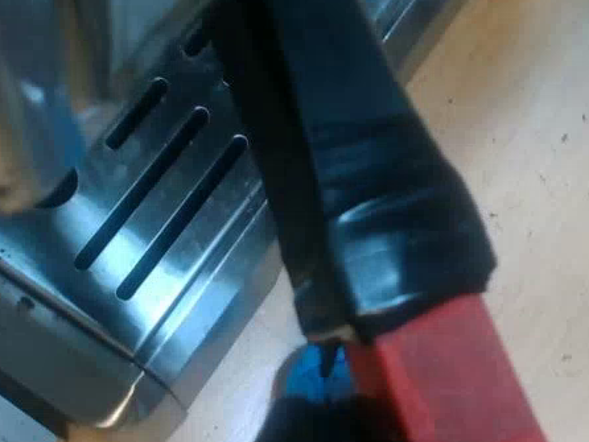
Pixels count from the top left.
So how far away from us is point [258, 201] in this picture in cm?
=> 26.4 cm
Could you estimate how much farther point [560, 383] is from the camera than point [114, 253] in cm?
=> 6.7 cm
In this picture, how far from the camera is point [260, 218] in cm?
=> 26.4 cm
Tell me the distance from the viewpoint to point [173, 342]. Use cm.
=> 24.6 cm
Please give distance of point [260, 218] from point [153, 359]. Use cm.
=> 5.8 cm
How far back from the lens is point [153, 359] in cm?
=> 24.2 cm
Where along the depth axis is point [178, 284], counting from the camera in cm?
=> 25.0 cm
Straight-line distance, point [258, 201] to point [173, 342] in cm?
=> 5.4 cm
